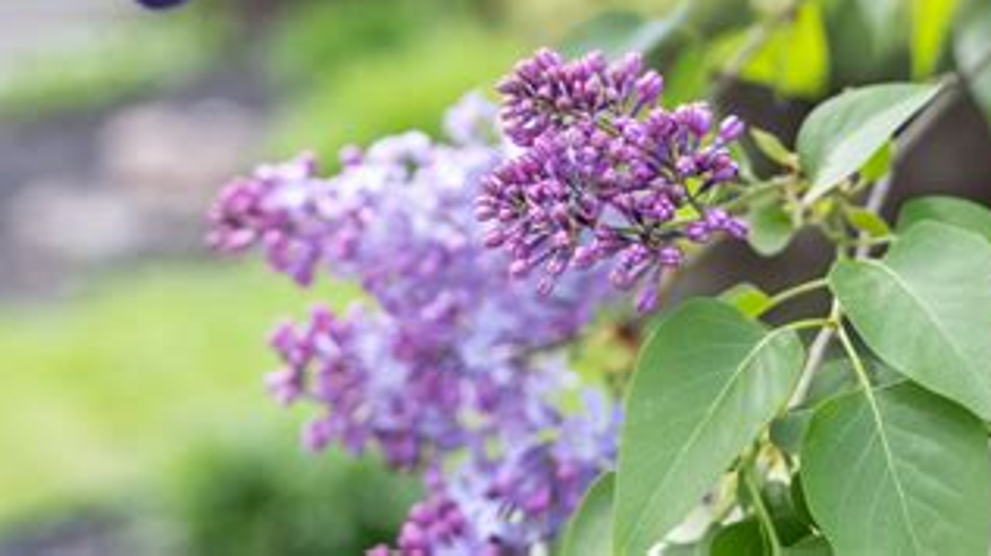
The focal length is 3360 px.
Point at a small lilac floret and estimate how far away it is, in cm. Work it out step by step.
Pixel: (604, 173)
Endpoints: (514, 154), (742, 223)
Size in pixels = √((742 - 514)² + (223 - 154)²) = 238 px
Physical size ≈ 6.1 cm
Depth = focal length · physical size / size in pixels = 3360 · 6.1 / 238 = 86.1 cm
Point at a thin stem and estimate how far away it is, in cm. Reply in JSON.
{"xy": [920, 129], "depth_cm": 104.6}
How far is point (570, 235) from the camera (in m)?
0.86
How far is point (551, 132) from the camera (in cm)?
86.3
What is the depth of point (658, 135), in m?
0.86
